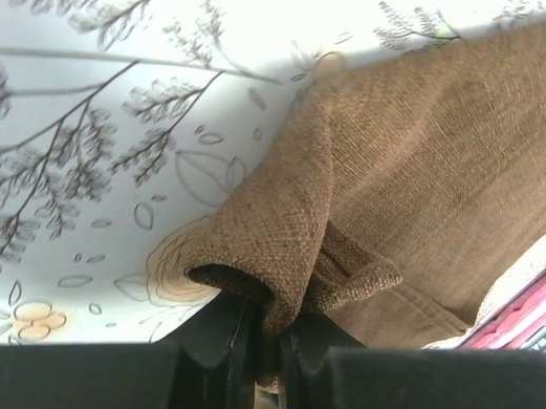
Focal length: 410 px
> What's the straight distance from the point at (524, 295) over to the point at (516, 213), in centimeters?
I get 19.6 centimeters.
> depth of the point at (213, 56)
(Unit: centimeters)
9.6 centimeters or so.
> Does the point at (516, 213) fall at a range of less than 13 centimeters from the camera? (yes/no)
No.
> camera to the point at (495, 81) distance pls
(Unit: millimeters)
153 millimeters.
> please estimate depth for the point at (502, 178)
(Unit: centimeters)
Its depth is about 20.5 centimeters.
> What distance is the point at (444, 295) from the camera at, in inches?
It's about 10.2 inches away.
